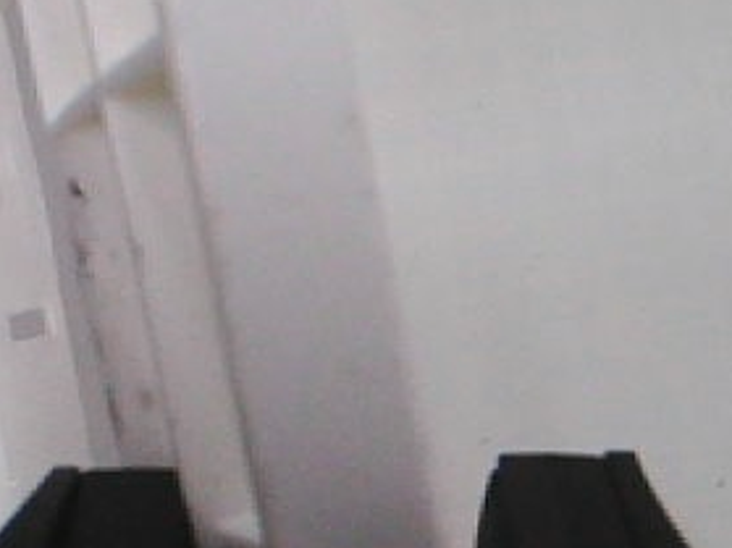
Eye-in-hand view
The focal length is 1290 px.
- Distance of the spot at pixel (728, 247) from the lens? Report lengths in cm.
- In camera coordinates, the spot at pixel (728, 247) has a depth of 40.4 centimetres.
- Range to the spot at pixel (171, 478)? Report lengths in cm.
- Looking through the camera, the spot at pixel (171, 478) is about 10.8 centimetres away.
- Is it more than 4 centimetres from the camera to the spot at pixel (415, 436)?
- yes
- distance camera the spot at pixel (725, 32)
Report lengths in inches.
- The estimated depth of the spot at pixel (725, 32) from the camera is 16.0 inches.
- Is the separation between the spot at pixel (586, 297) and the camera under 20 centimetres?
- no
